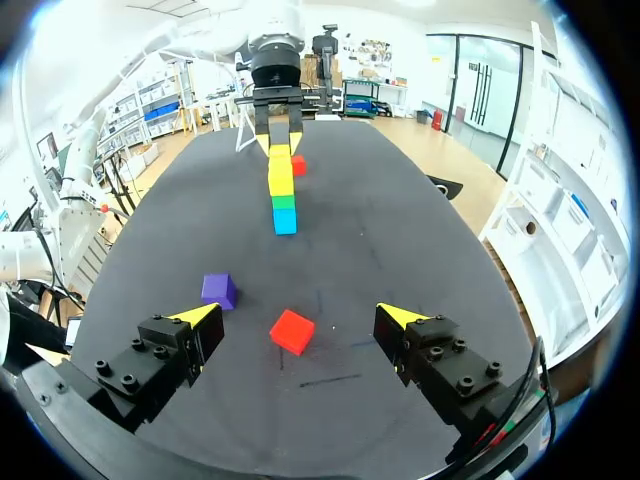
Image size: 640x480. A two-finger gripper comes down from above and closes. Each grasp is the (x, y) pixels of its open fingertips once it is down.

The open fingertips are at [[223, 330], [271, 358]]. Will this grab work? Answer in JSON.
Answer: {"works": false, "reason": "misses"}

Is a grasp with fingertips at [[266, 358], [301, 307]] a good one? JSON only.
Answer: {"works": true}

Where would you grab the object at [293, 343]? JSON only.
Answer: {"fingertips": [[271, 324], [317, 349]]}

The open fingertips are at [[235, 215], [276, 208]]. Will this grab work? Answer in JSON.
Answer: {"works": false, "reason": "misses"}

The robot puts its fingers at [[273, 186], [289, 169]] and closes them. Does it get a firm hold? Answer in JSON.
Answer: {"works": false, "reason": "too_narrow"}

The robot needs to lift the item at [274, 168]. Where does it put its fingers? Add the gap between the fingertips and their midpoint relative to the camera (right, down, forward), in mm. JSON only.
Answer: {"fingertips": [[264, 178], [300, 176]], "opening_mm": 52, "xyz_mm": [-35, -80, 295]}

